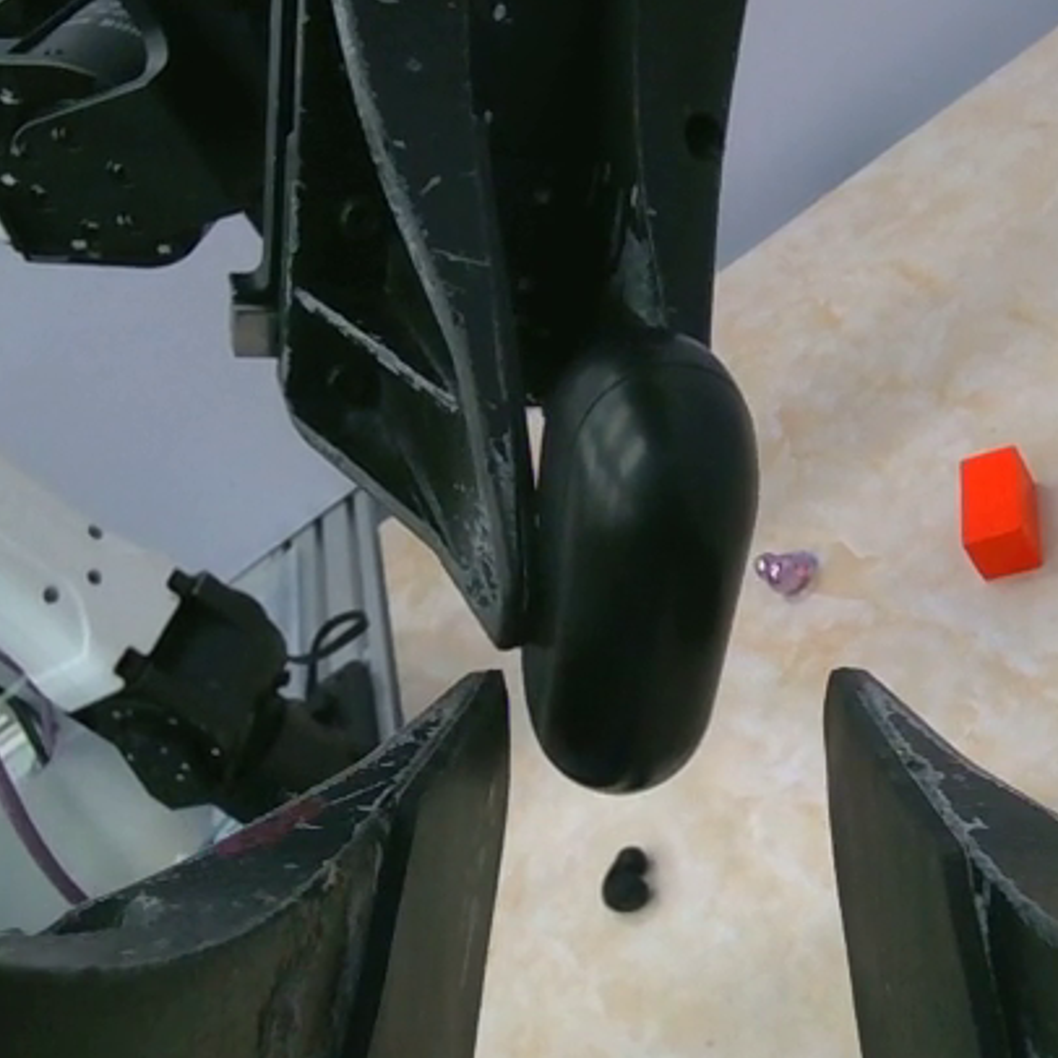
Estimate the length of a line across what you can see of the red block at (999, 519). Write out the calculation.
Physical span ≈ 5.4 cm
Edges: (991, 451), (1006, 575)
Span in the image = √((1006 - 991)² + (575 - 451)²) = 125 px
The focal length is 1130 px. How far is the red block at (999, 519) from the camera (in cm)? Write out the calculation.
Distance = focal length · physical span / span in the image = 1130 · 5.4 / 125 = 48.8 cm
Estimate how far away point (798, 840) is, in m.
0.433
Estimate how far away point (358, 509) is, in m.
0.830
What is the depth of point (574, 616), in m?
0.146
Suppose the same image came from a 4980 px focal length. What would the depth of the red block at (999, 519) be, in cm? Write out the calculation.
Distance = focal length · physical span / span in the image = 4980 · 5.4 / 125 = 215.1 cm
